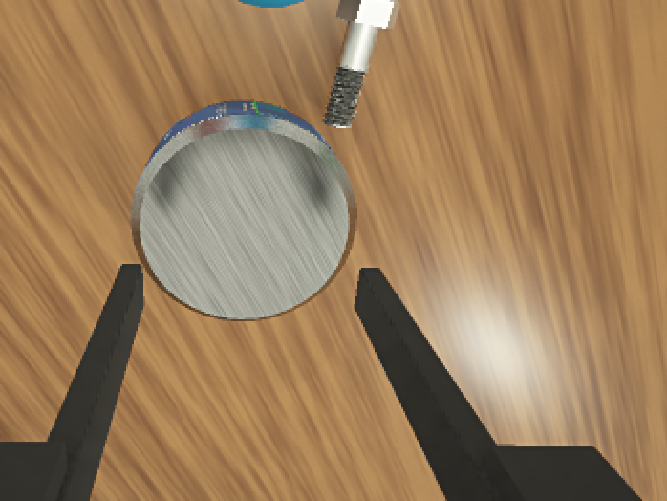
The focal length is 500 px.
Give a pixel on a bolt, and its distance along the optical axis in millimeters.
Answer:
(356, 50), 179 millimeters

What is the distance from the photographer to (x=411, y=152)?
0.218 m

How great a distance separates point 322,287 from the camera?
0.655 ft

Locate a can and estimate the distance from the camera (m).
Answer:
(243, 213), 0.177 m

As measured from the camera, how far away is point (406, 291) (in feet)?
0.819

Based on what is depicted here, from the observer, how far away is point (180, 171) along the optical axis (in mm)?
165

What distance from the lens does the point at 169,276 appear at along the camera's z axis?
0.601 ft
